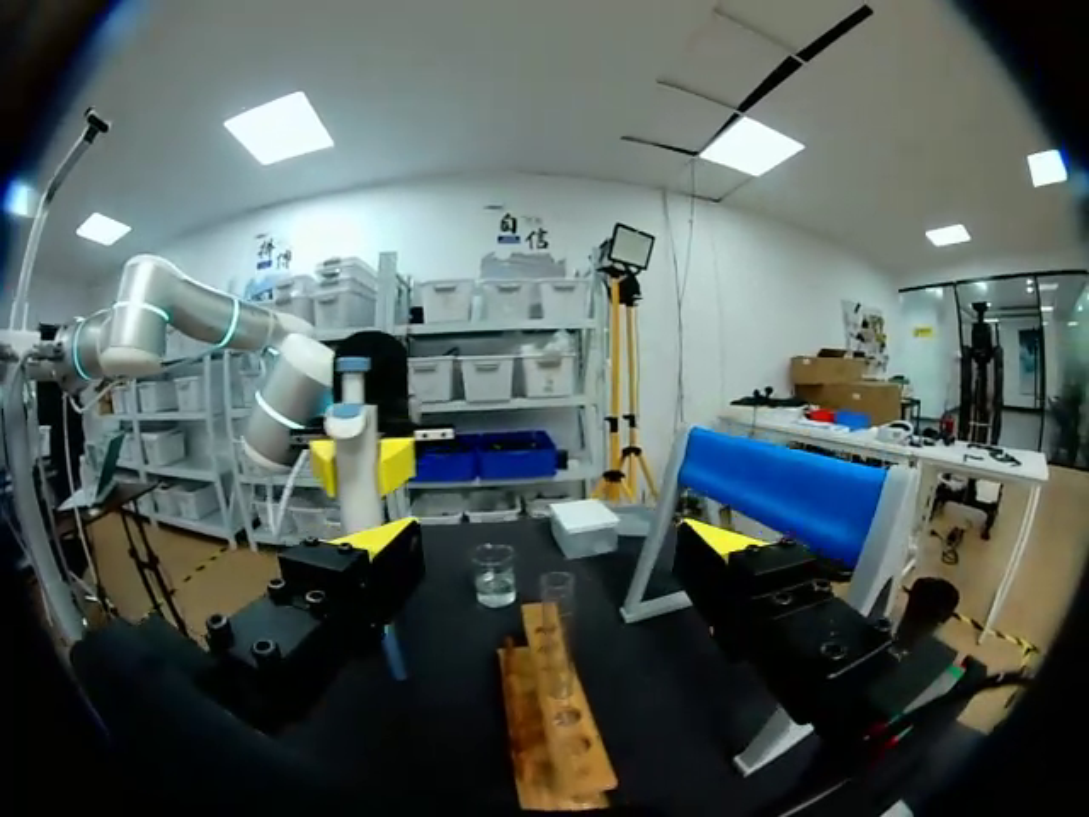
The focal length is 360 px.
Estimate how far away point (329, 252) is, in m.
2.12
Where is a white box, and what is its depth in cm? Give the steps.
Location: (485, 373)
Edges: (463, 377), (513, 377)
Size in pixels = 513 - 463 = 50 px
Physical size ≈ 25.1 cm
Distance from the camera = focal length * physical size / size in pixels = 360 * 25.1 / 50 = 180.7 cm
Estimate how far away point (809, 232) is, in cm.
292.6
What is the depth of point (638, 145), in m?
1.96
